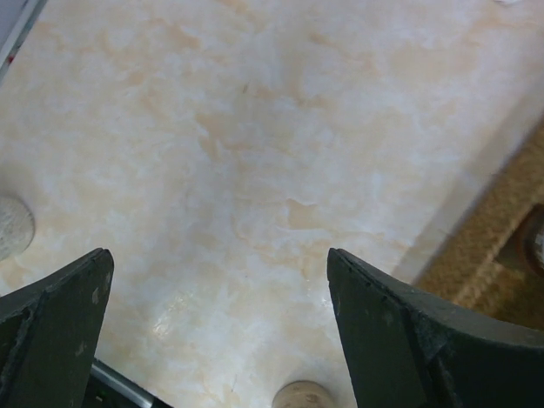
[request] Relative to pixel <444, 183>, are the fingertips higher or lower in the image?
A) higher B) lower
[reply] B
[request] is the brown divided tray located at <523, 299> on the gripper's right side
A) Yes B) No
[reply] A
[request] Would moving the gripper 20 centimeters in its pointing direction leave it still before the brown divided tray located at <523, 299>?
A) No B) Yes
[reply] A
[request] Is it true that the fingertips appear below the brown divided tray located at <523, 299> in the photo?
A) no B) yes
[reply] A
